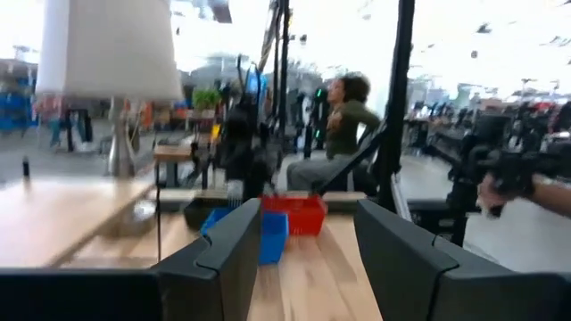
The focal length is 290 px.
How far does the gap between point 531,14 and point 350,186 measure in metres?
3.891

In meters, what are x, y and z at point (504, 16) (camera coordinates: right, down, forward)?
(2.950, -1.994, 3.880)

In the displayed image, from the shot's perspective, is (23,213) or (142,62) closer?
(23,213)

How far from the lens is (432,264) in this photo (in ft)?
0.199

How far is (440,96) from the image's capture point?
4413 millimetres

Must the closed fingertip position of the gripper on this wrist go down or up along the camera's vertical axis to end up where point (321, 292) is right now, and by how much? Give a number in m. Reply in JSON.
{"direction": "down", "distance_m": 0.181}

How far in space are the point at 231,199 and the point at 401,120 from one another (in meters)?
0.485

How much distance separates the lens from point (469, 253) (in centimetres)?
6.5

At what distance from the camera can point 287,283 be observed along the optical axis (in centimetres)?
46.4

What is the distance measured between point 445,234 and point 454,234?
0.026 meters

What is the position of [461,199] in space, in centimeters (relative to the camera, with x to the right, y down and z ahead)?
(49.8, 10.3, 82.0)

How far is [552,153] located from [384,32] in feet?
13.730

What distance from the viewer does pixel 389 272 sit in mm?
79

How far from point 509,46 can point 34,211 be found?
206.10 inches

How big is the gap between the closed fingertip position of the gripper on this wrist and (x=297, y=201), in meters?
0.614

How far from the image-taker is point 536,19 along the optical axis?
148.90 inches

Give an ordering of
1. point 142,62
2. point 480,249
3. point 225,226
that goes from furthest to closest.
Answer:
1. point 480,249
2. point 142,62
3. point 225,226

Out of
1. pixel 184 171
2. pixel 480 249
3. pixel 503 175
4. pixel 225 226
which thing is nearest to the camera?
pixel 225 226

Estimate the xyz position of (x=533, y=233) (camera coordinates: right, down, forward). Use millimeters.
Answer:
(2316, 661, 2692)

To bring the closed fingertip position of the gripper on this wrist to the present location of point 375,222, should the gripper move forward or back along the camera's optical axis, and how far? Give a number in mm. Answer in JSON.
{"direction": "back", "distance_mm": 24}

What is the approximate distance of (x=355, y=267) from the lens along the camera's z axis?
52.2cm

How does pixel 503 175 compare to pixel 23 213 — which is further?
pixel 503 175

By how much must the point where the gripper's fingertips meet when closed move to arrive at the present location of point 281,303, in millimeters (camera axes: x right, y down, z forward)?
(-19, 183, 305)

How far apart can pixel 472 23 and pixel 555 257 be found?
327.6 centimetres

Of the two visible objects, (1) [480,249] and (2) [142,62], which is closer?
(2) [142,62]

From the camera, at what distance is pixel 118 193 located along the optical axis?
0.408 meters

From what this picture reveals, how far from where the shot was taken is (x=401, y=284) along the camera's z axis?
0.072 m
